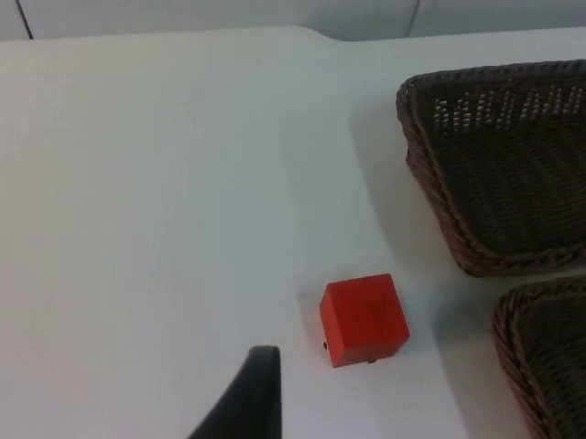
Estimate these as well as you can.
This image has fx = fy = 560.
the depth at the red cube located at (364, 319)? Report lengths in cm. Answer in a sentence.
In this image, the depth of the red cube located at (364, 319) is roughly 39.1 centimetres.

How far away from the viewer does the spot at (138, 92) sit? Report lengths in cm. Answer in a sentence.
From the lens, the spot at (138, 92) is about 53.1 centimetres away.

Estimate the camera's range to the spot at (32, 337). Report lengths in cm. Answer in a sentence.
In this image, the depth of the spot at (32, 337) is roughly 40.8 centimetres.

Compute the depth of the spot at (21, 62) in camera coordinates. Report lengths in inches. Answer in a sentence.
Along the camera's viewing axis, the spot at (21, 62) is 21.0 inches out.

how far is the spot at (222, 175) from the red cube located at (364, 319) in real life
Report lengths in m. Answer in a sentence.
As the crow flies, the red cube located at (364, 319) to the spot at (222, 175) is 0.190 metres.

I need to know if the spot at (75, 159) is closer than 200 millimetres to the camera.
no

